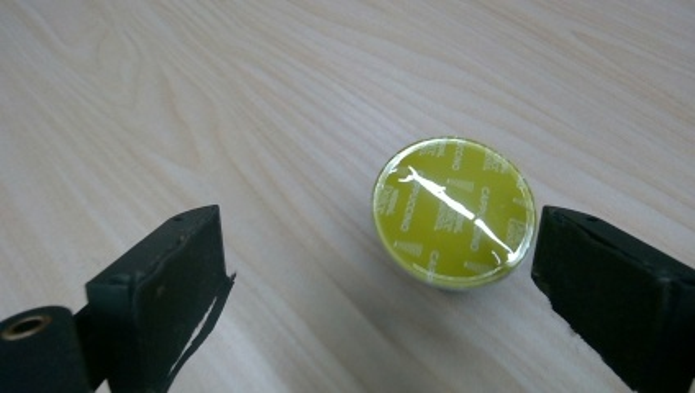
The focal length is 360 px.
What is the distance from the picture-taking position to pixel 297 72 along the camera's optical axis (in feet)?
0.627

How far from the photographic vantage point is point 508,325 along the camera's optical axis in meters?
0.133

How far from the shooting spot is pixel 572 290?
0.082 meters

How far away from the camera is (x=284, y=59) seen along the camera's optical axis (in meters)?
0.196

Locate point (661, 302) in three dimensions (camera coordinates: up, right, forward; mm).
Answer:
(-18, 54, 60)

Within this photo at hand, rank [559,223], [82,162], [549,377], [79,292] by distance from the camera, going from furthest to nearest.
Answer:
1. [82,162]
2. [79,292]
3. [549,377]
4. [559,223]

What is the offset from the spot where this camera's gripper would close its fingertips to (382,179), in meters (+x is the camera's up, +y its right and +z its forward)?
(0.012, 0.003, 0.006)

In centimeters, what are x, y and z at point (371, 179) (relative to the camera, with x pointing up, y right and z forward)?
(0.8, 1.1, 16.2)

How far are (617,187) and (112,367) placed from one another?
0.184m

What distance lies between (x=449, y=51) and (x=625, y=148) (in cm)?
9.5

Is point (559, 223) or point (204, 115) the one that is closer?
point (559, 223)

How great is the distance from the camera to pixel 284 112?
181 millimetres

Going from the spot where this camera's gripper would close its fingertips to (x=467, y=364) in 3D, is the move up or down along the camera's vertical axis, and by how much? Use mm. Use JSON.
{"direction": "down", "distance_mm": 54}

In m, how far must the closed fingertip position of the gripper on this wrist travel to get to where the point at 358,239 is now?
0.040

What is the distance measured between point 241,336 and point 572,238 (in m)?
0.117

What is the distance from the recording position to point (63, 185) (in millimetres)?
172

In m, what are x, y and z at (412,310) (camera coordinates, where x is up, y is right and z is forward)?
(-0.044, 0.025, 0.137)

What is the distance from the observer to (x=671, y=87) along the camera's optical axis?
0.561 feet

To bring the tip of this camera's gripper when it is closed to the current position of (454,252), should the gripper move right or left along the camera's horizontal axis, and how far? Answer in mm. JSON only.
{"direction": "right", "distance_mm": 24}

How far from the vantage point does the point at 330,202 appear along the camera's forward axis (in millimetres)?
159

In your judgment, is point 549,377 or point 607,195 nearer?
point 549,377

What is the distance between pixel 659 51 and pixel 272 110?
199mm

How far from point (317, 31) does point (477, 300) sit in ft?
0.538

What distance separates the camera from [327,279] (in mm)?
145

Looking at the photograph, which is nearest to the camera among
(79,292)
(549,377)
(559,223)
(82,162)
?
(559,223)

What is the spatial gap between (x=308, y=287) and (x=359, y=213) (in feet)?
0.124

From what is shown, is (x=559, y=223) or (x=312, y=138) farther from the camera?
(x=312, y=138)
